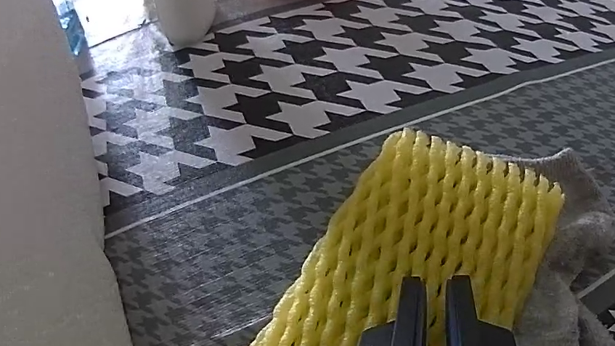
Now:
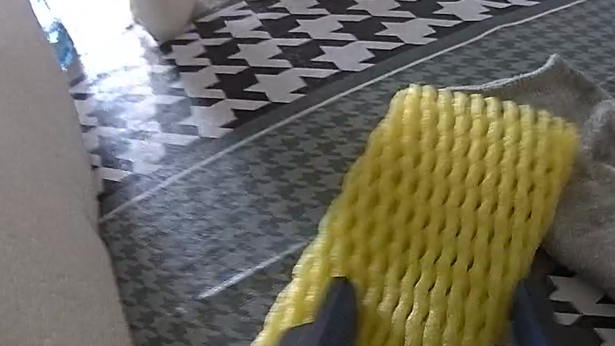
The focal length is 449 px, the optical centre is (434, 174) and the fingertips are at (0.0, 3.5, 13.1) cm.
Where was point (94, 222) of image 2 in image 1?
[101, 241]
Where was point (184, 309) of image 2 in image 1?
out of view
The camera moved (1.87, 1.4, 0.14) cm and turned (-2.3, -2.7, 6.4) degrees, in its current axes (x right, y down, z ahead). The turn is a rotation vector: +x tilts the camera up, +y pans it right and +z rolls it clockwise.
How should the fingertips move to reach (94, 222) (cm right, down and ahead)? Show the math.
Match in image 1: (101, 241)
Lens distortion: too large to triangulate
Depth ≈ 14.0 cm
Right of the camera ≈ -13.6 cm
Down from the camera ≈ 1.9 cm
Offset = (right, down, depth) - fingertips = (-13.6, 1.9, 14.0) - (0.0, 3.5, 13.1) = (-13.6, -1.6, 0.9) cm
Would closing now pinch that exact spot? no
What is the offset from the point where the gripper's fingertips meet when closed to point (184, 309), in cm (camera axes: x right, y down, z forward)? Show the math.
Match in image 1: out of view, so can't triangulate
Depth ≈ 12.8 cm
Right of the camera ≈ -8.4 cm
Down from the camera ≈ 4.5 cm
Offset = (right, down, depth) - fingertips = (-8.4, 4.5, 12.8) - (0.0, 3.5, 13.1) = (-8.4, 1.0, -0.3) cm
Would closing now pinch that exact spot? no
